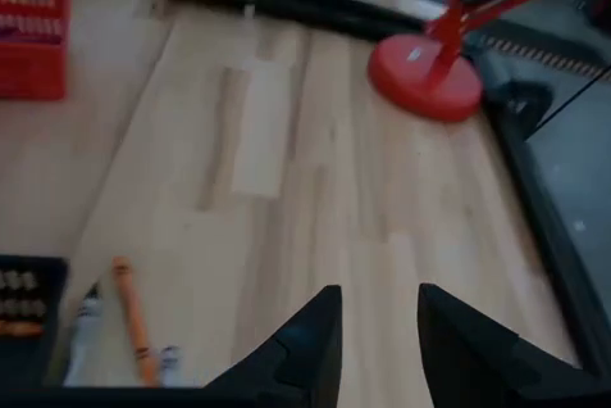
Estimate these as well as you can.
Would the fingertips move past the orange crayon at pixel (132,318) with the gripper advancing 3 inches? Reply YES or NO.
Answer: NO
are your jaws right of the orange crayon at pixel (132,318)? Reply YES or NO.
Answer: YES
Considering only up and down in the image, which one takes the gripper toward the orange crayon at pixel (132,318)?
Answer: Down
